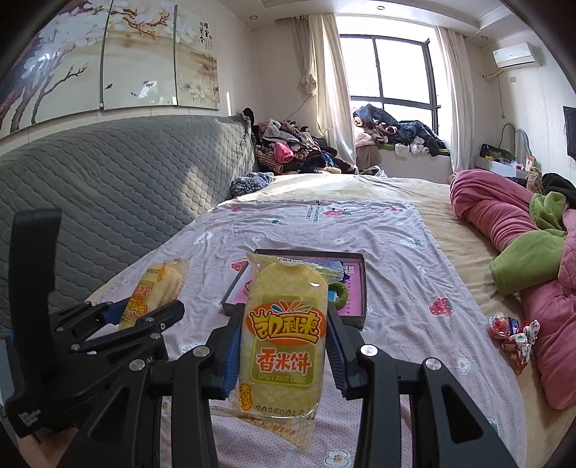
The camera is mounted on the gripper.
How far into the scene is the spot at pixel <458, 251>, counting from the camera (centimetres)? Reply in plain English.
Estimated at 57 centimetres.
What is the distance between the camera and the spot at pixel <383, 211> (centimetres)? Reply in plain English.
The spot at pixel <383, 211> sits about 87 centimetres away.
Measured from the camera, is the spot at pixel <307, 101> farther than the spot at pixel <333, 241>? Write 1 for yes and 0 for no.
1
